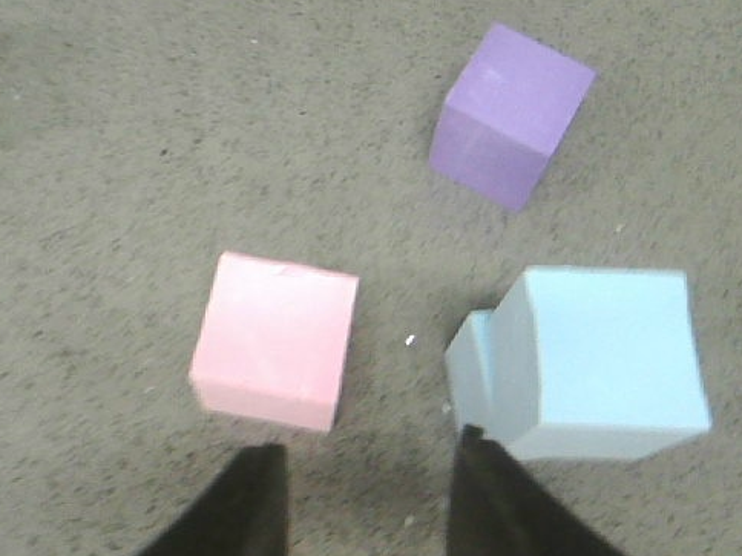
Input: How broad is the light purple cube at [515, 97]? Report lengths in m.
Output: 0.059 m or so.
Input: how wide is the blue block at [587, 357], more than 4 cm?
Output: yes
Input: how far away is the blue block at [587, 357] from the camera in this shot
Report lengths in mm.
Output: Approximately 260 mm.
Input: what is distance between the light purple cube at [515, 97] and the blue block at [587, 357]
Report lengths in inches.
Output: Somewhere around 6.6 in.
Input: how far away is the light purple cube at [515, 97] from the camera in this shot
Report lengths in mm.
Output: Somewhere near 375 mm.
